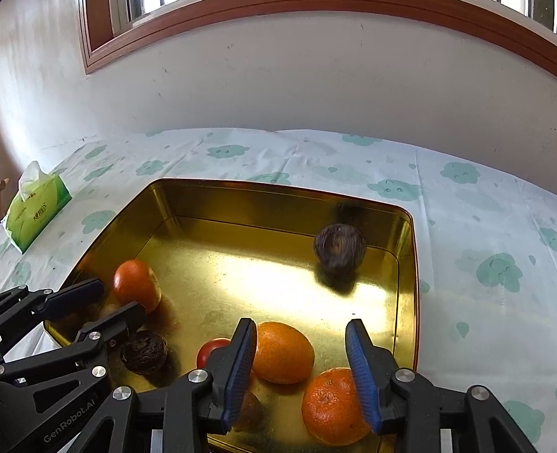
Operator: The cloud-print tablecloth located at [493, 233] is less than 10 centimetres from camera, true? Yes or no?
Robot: No
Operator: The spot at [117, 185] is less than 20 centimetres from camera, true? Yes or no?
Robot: No
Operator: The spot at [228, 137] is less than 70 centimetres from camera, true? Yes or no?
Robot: Yes
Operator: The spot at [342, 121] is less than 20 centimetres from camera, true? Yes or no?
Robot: No
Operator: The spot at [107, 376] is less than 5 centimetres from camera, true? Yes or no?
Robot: No
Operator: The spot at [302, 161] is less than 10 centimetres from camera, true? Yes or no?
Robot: No
